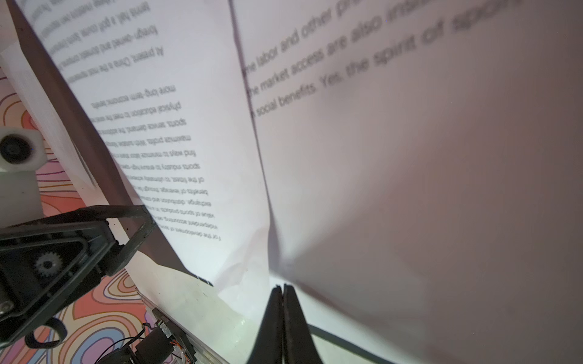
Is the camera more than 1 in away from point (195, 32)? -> Yes
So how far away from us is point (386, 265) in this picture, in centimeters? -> ~7 cm
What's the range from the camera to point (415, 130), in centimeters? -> ~5 cm
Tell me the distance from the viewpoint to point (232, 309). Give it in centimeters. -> ~17 cm
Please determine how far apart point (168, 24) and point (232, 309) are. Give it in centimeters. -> ~18 cm
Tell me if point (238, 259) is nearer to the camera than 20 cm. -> Yes
